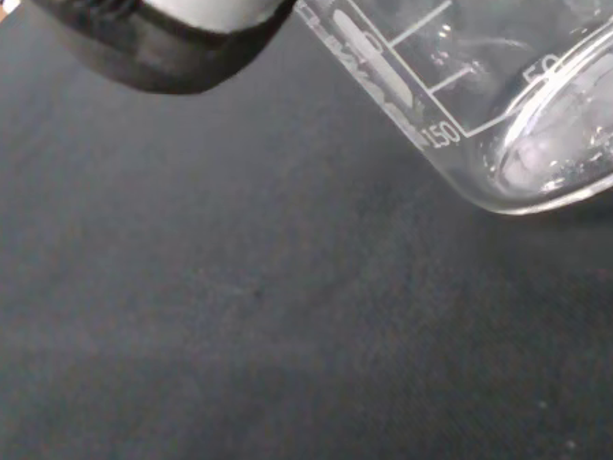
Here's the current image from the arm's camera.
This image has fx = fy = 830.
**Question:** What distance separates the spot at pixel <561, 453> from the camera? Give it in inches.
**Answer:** Around 4.5 in.

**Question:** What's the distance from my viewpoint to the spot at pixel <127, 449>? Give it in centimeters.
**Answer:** The spot at pixel <127, 449> sits about 17.3 cm away.

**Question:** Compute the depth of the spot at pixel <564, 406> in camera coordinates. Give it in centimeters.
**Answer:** It's 11.9 cm away.

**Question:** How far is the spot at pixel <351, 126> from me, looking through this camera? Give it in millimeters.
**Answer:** It's roughly 215 mm from the lens.

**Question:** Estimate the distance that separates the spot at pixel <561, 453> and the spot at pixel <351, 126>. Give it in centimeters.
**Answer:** 11.9 cm

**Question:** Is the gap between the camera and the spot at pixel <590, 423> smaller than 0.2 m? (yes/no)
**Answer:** Yes.

